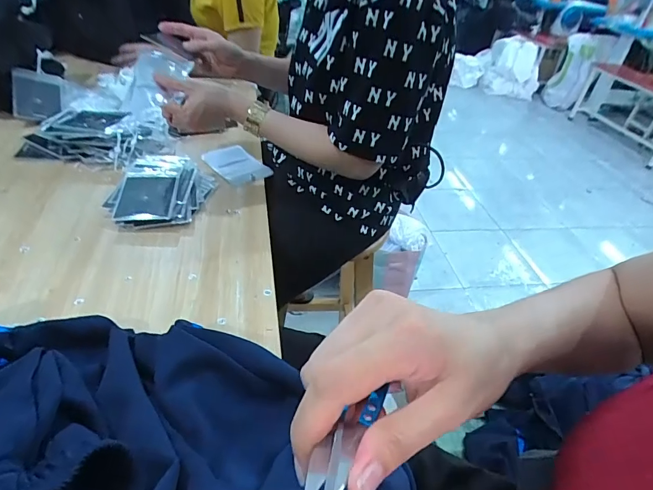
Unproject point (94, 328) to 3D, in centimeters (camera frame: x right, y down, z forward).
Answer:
(-25.7, 9.2, 45.2)

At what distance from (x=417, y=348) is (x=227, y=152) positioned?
0.752 meters

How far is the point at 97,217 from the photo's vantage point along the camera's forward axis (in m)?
0.651

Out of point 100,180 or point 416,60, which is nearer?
point 416,60

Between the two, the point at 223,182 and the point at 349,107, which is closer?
the point at 349,107

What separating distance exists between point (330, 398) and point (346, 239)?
1.881ft

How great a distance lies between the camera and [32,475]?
25.6 centimetres

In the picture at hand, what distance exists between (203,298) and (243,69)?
455mm

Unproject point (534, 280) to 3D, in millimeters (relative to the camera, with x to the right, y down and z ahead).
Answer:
(917, 155, 1803)

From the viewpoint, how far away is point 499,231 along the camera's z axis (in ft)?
6.732

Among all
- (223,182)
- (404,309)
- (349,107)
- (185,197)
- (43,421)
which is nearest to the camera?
(404,309)

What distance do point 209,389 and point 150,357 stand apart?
0.245 ft

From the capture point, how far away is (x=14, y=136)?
801 mm

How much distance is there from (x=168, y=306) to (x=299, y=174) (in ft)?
1.134

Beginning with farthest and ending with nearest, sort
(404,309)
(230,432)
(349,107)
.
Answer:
(349,107), (230,432), (404,309)

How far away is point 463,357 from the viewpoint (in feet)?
0.607

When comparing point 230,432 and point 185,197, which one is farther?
point 185,197

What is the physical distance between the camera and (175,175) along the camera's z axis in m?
0.695

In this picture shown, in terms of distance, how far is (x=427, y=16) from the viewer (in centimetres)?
51.5

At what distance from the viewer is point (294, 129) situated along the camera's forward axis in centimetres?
63.0

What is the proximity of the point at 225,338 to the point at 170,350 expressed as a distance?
5.4cm

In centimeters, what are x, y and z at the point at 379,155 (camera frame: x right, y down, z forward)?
(7.6, -12.9, 58.8)

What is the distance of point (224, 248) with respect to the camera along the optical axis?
0.634 m
